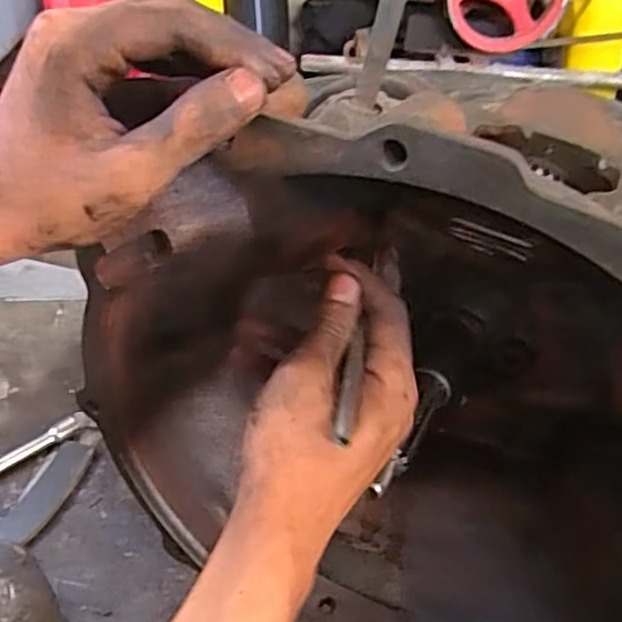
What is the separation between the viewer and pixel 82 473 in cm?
67.6

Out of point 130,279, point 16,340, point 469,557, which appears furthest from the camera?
point 16,340

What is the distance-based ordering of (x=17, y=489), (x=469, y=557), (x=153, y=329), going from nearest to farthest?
(x=153, y=329) < (x=469, y=557) < (x=17, y=489)

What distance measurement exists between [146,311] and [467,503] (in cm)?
25.7

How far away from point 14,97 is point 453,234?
25.0cm

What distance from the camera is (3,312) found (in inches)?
34.61

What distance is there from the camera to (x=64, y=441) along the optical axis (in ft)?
2.303

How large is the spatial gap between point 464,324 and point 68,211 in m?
0.285

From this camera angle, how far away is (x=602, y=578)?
0.395 metres

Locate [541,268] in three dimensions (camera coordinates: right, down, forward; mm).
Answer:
(130, -23, 397)

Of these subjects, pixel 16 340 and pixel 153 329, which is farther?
pixel 16 340

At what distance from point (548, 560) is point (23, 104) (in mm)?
386

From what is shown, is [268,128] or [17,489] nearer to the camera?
[268,128]

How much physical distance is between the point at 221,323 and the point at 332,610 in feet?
0.725

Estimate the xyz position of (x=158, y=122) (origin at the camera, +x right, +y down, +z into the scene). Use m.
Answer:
(-0.054, -0.066, 0.241)

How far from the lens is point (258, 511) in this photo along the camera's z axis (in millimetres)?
273

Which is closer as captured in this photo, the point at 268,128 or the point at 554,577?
the point at 268,128

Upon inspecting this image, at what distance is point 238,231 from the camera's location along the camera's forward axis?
379 millimetres

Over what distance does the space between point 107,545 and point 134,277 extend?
1.188ft

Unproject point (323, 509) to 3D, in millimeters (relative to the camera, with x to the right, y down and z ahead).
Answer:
(5, 84, 281)

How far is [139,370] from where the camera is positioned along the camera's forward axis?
16.54 inches

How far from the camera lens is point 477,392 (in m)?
0.497

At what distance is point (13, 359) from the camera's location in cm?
81.4
